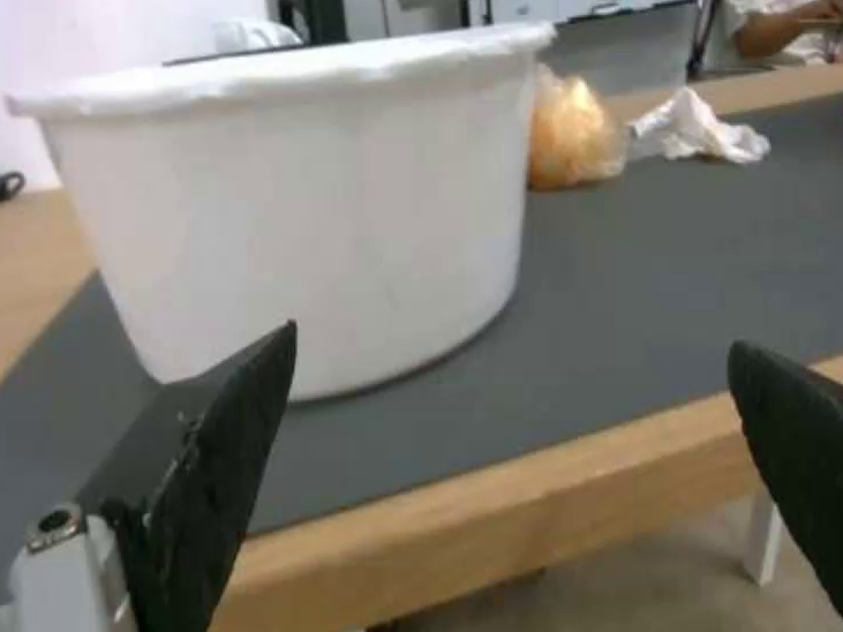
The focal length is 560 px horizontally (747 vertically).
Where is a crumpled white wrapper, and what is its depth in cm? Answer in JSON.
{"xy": [699, 128], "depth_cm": 46.8}
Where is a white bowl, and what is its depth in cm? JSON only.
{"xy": [293, 205], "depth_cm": 18.4}
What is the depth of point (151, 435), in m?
0.092
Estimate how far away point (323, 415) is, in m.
0.219
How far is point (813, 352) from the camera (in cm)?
22.2
